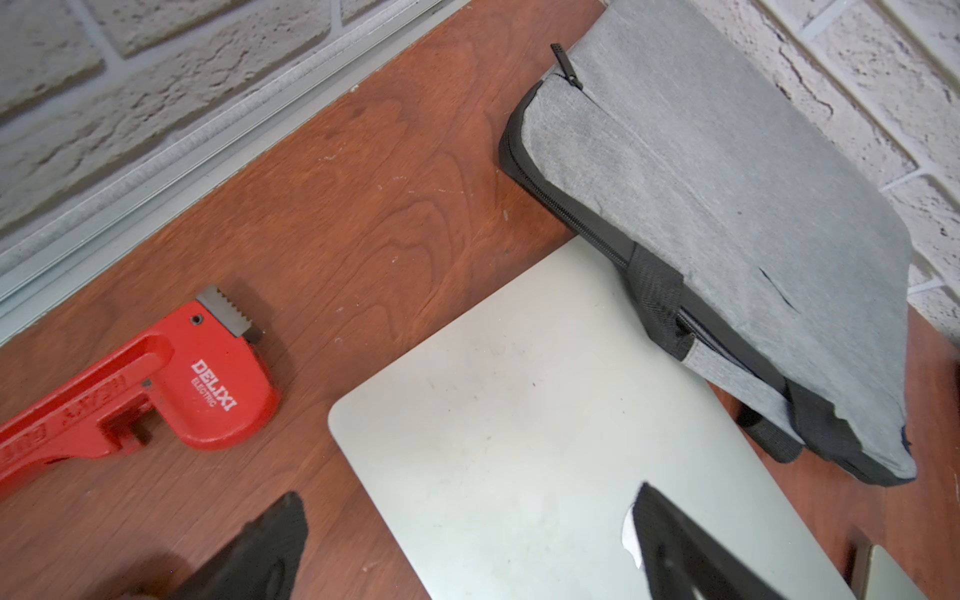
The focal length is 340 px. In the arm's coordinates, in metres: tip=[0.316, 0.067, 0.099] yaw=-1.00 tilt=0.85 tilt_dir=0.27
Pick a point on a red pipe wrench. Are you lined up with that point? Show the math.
Red pipe wrench: at (155, 389)
Where the gripper would land if it went straight down: (424, 469)
Offset right in the picture ≈ -0.113 m
Offset up in the picture ≈ 0.032 m
Picture right, in the arm's axes = (cos(yaw), sin(yaw)) = (cos(-1.00), sin(-1.00)) = (0.540, -0.841)
Picture up, in the arm's axes = (-sin(yaw), cos(yaw)) = (0.841, 0.540)
Move = offset right · picture right + offset up · picture up = -0.113 · (0.540, -0.841) + 0.032 · (0.841, 0.540) = (-0.034, 0.112) m
Target = tip + move = (0.316, 0.067) + (-0.034, 0.112) = (0.282, 0.179) m
Distance to move = √((-0.034)² + 0.112²) = 0.117 m
Lined up (within 0.02 m)? 0.117 ≥ 0.02, so no
